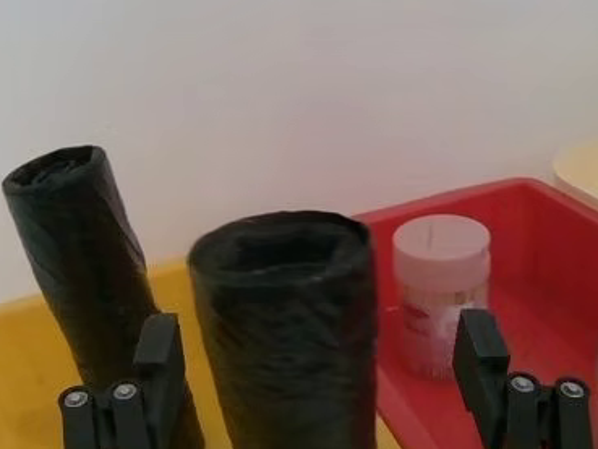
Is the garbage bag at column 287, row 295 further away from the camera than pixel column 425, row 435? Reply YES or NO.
NO
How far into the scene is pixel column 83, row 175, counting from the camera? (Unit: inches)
9.7 inches
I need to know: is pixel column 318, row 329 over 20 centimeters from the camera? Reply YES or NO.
NO
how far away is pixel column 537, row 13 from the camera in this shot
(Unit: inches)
17.7 inches
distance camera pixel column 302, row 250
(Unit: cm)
17.7 centimeters
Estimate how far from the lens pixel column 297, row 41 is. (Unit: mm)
408 millimeters
